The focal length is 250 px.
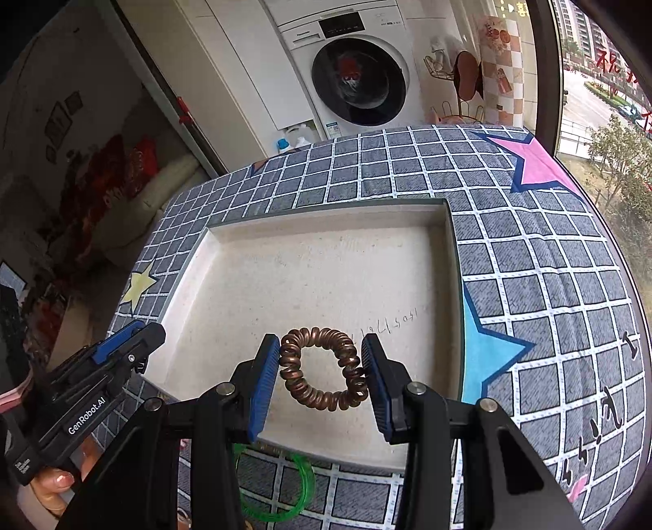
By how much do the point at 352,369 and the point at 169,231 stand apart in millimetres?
475

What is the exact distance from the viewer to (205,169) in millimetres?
1230

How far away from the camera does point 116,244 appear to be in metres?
1.160

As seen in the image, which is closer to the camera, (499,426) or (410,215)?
(499,426)

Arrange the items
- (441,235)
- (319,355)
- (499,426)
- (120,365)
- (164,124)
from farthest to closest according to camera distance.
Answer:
(164,124) > (441,235) > (319,355) > (120,365) > (499,426)

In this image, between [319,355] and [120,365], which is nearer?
[120,365]

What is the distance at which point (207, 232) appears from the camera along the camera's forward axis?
1.008 feet

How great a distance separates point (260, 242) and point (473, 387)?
0.265 m

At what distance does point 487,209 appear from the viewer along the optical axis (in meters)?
0.211

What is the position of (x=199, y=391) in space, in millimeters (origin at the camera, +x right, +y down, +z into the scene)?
(-118, 111, 210)

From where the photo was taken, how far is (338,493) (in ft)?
0.419

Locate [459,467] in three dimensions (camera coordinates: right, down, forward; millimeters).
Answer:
(93, 125, 111)

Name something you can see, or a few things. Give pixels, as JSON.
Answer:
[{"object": "coppery spiral hair tie", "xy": [322, 369]}, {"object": "green ring", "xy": [285, 485]}, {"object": "tray", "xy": [446, 228]}]

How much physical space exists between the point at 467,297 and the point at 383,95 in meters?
1.137

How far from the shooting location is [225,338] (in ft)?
0.765

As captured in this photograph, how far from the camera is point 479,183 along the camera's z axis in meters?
0.233

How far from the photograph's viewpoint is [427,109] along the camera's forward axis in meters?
1.024

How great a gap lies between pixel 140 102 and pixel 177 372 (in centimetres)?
203.1
